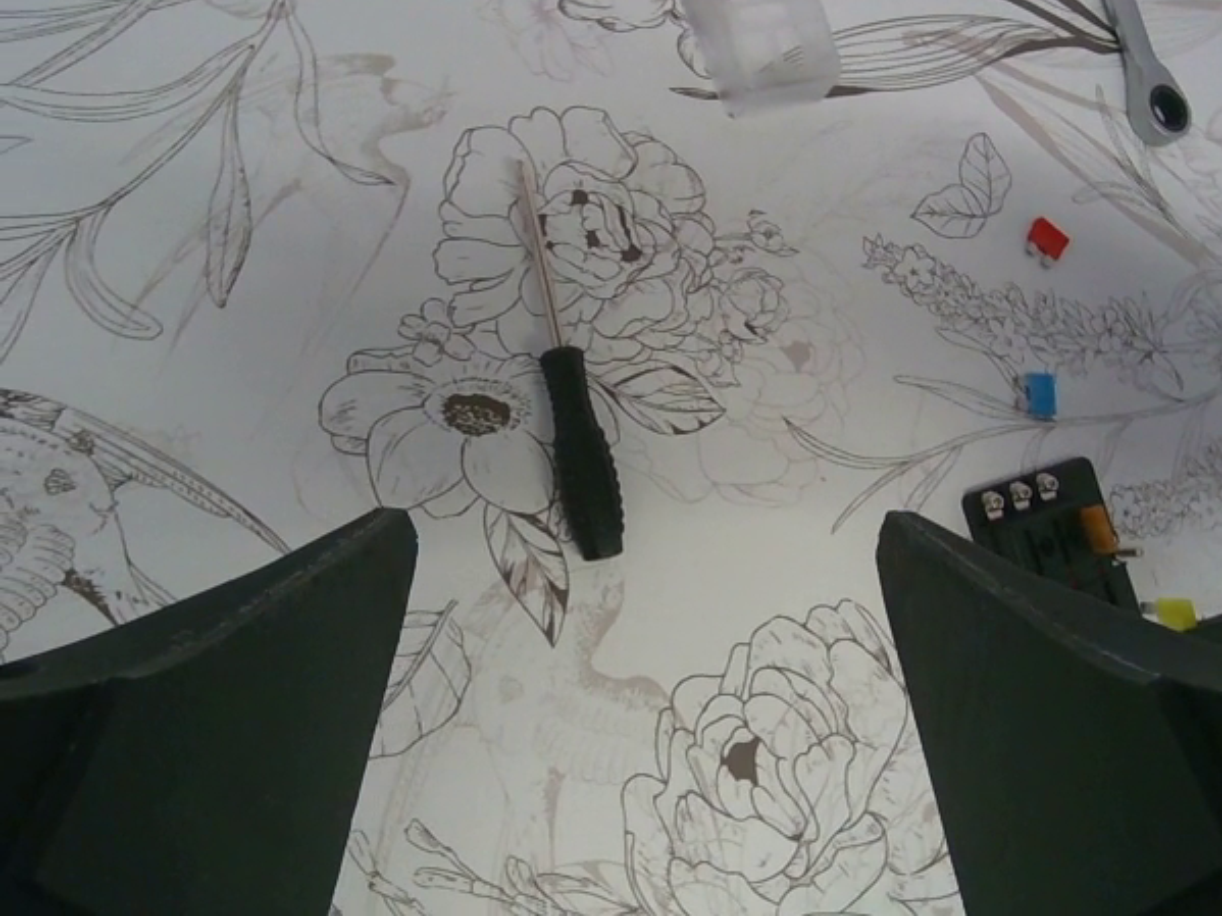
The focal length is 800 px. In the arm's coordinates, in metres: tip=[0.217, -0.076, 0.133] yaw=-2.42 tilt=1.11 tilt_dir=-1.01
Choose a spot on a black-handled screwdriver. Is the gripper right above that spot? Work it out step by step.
Black-handled screwdriver: at (582, 455)
Spot straight below the gripper: (517, 558)
Error right in the image ~ 0.019 m
Error up in the image ~ 0.034 m
Image right, in the arm's axes = (cos(yaw), sin(yaw)) = (cos(-2.42), sin(-2.42)) = (-0.751, -0.661)
Image up, in the arm's axes = (-sin(yaw), cos(yaw)) = (0.661, -0.751)
Move = error right * image right + error up * image up = 0.019 * (-0.751, -0.661) + 0.034 * (0.661, -0.751) = (0.008, -0.038) m
New position = tip + move = (0.217, -0.076) + (0.008, -0.038) = (0.225, -0.114) m
Distance to move = sqrt(0.008**2 + (-0.038)**2) = 0.039 m
Lined up (within 0.02 m)? 0.039 >= 0.02, so no
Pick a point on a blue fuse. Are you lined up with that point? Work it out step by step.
Blue fuse: at (1035, 400)
Spot straight below the gripper: (517, 558)
Error right in the image ~ 0.224 m
Error up in the image ~ 0.070 m
Image right, in the arm's axes = (cos(yaw), sin(yaw)) = (cos(-2.42), sin(-2.42)) = (-0.751, -0.661)
Image up, in the arm's axes = (-sin(yaw), cos(yaw)) = (0.661, -0.751)
Move = error right * image right + error up * image up = 0.224 * (-0.751, -0.661) + 0.070 * (0.661, -0.751) = (-0.122, -0.201) m
New position = tip + move = (0.217, -0.076) + (-0.122, -0.201) = (0.095, -0.277) m
Distance to move = sqrt((-0.122)**2 + (-0.201)**2) = 0.235 m
Lined up (within 0.02 m)? 0.235 >= 0.02, so no
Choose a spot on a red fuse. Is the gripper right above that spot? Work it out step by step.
Red fuse: at (1045, 241)
Spot straight below the gripper: (517, 558)
Error right in the image ~ 0.239 m
Error up in the image ~ 0.148 m
Image right, in the arm's axes = (cos(yaw), sin(yaw)) = (cos(-2.42), sin(-2.42)) = (-0.751, -0.661)
Image up, in the arm's axes = (-sin(yaw), cos(yaw)) = (0.661, -0.751)
Move = error right * image right + error up * image up = 0.239 * (-0.751, -0.661) + 0.148 * (0.661, -0.751) = (-0.082, -0.269) m
New position = tip + move = (0.217, -0.076) + (-0.082, -0.269) = (0.135, -0.345) m
Distance to move = sqrt((-0.082)**2 + (-0.269)**2) = 0.281 m
Lined up (within 0.02 m)? 0.281 >= 0.02, so no
